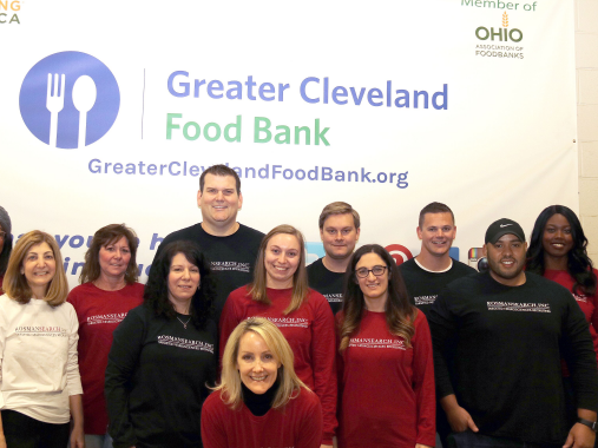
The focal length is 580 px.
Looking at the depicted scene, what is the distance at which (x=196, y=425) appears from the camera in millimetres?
2313

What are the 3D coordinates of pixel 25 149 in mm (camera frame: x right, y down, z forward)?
(-1628, -446, 3405)

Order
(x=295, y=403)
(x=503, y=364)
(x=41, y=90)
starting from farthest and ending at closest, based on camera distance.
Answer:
(x=41, y=90) → (x=503, y=364) → (x=295, y=403)

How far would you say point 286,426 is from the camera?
216 centimetres

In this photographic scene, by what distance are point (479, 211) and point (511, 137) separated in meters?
0.53

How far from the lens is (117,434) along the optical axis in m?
2.22

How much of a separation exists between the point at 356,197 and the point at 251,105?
87 centimetres

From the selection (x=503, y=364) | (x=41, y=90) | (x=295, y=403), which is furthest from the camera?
(x=41, y=90)

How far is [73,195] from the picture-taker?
3.42 m

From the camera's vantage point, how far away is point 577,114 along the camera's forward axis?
3898 mm

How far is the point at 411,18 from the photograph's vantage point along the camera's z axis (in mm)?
3767

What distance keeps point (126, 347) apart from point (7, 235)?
3.36ft

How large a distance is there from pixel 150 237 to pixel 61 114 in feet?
3.00

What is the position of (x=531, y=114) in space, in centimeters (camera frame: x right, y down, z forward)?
(151, -71, 381)

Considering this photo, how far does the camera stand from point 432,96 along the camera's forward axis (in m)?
3.74

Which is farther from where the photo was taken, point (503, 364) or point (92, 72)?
point (92, 72)

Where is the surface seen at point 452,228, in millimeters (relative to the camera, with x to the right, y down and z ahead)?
(805, 22, 3072)

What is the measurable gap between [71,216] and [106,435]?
4.54 feet

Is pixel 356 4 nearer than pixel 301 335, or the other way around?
pixel 301 335

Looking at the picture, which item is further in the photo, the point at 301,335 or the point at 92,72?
the point at 92,72

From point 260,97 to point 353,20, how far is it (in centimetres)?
79

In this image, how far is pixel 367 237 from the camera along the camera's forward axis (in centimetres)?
364

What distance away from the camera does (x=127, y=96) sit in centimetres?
351
